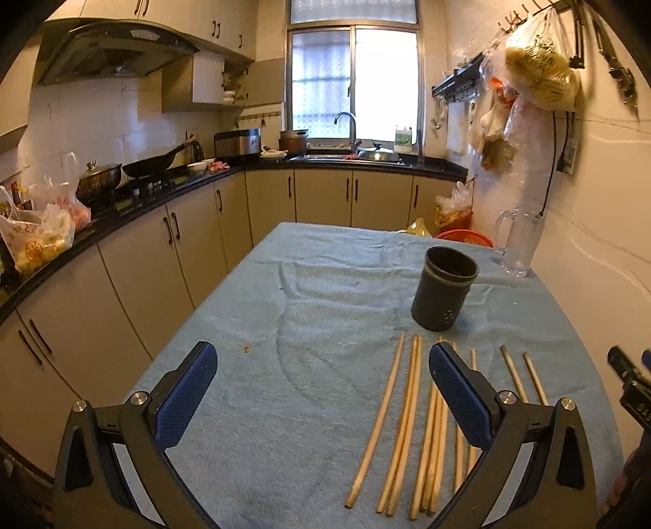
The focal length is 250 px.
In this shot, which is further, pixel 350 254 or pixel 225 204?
pixel 225 204

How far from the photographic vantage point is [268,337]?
0.321m

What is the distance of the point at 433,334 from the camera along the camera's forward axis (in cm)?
32.6

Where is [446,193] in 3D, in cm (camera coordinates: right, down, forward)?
(73.7, -46.6, 133.1)

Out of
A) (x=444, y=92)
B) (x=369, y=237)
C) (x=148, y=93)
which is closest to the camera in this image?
(x=369, y=237)

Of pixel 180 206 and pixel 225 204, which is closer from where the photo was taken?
pixel 180 206

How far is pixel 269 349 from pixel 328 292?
0.147m

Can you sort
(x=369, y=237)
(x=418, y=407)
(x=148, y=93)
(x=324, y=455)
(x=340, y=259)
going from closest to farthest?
(x=324, y=455), (x=418, y=407), (x=340, y=259), (x=369, y=237), (x=148, y=93)

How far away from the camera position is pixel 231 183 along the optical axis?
1393 mm

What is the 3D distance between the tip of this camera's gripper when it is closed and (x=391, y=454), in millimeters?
163

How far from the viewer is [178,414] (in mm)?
66

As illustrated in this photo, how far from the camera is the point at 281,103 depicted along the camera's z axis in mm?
1701

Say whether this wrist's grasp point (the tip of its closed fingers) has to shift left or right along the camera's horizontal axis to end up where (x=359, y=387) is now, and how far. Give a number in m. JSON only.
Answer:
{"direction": "right", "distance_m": 0.040}

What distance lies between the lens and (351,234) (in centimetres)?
61.9

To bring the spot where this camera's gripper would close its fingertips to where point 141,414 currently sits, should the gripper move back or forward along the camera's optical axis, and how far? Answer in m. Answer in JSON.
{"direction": "back", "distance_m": 0.078}

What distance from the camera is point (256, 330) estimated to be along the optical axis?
1.088 feet

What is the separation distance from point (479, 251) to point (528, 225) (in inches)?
6.52

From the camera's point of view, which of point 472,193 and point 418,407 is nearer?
point 418,407

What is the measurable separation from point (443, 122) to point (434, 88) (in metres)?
0.279

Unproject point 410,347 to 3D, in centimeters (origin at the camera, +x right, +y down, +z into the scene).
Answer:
(11.5, 10.2, 30.6)

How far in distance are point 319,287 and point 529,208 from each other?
0.792 meters

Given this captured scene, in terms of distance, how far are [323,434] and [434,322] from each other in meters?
0.215

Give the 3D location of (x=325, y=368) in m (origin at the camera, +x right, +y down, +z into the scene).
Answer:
(0.002, 0.116, 0.280)

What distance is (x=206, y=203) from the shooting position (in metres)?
1.189

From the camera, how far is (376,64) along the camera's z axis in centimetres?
148.5

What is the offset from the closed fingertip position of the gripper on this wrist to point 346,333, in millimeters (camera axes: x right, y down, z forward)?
(31, 51, 201)

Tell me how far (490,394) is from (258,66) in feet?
7.736
